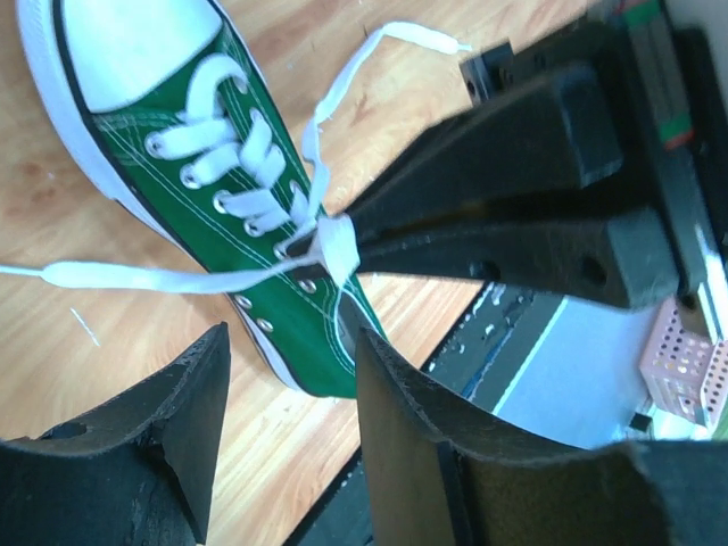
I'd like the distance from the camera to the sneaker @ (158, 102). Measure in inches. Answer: About 7.3 inches
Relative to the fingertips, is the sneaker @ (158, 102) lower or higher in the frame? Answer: Higher
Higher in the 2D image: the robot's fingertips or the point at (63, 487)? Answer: The robot's fingertips
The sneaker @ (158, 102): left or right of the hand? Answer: Left
